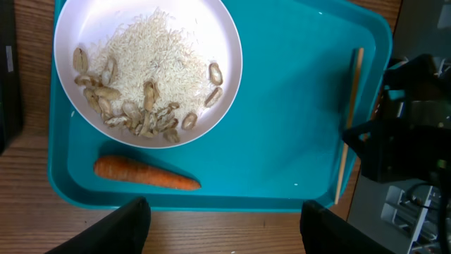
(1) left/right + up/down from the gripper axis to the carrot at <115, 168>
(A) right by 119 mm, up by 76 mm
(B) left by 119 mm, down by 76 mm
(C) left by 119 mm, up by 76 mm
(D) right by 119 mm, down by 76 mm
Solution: B
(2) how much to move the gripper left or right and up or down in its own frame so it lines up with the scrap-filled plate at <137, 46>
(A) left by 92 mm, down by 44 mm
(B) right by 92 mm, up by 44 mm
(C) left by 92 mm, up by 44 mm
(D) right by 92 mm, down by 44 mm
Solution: C
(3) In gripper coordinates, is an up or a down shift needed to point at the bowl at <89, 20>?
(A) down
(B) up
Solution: B
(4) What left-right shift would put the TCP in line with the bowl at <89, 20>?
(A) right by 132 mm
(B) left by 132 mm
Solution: B
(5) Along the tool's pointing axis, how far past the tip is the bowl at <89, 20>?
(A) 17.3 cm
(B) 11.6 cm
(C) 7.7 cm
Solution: A
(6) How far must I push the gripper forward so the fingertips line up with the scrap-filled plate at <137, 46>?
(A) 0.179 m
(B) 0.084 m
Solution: A
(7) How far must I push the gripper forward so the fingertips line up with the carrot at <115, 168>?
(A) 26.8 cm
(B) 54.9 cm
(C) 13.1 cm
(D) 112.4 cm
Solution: C
